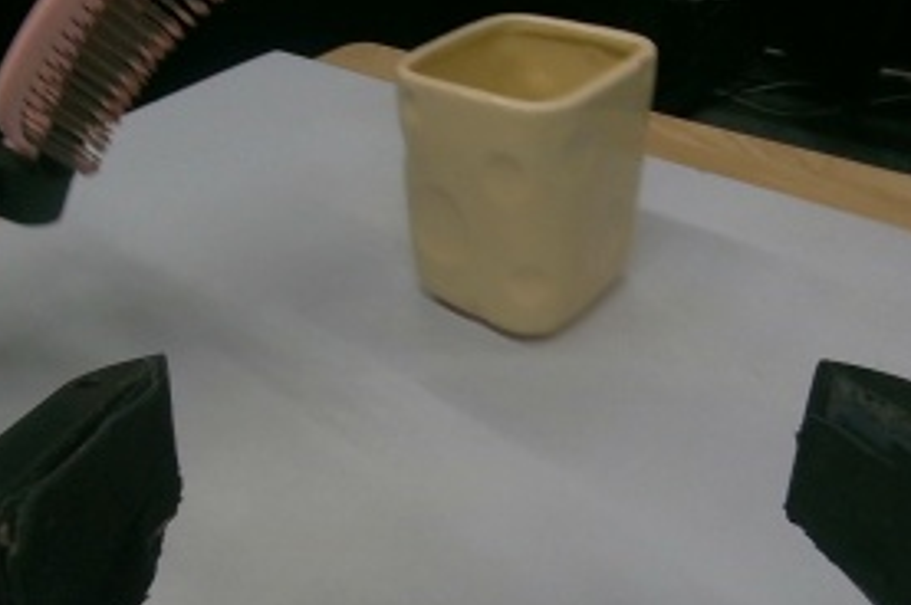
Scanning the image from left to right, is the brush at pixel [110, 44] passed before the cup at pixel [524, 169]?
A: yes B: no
A

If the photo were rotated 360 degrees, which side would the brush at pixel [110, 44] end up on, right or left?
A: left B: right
A

